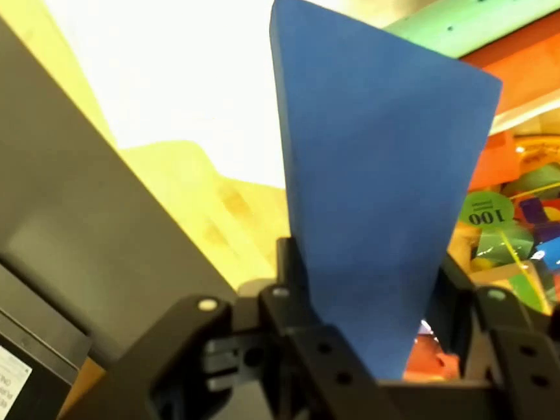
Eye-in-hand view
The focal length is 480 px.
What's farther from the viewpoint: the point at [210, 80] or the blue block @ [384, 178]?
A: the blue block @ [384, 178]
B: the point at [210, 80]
B
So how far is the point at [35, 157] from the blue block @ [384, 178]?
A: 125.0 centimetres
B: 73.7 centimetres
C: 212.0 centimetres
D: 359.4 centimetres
C
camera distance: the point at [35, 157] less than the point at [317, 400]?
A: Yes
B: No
B
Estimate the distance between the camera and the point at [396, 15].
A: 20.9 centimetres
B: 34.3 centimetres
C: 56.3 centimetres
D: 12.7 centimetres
B
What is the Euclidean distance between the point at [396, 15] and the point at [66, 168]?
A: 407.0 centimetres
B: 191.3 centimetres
B
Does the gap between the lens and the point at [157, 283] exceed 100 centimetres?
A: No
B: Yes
B
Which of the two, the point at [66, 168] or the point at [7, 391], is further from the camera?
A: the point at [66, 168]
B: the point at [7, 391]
B
